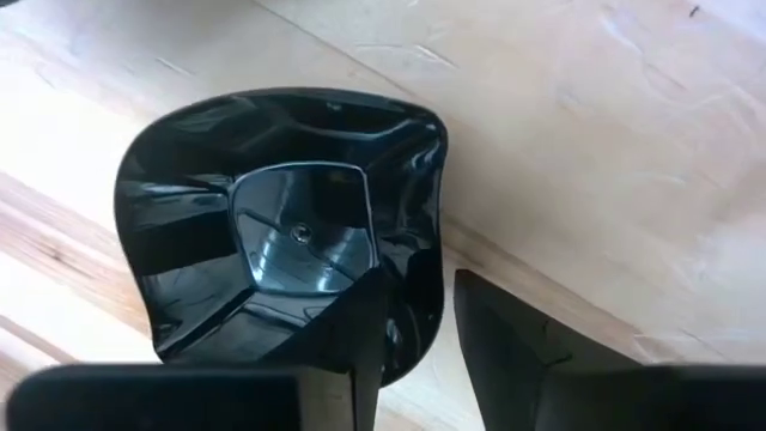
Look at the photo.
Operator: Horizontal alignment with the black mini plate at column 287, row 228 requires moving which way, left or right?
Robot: Left.
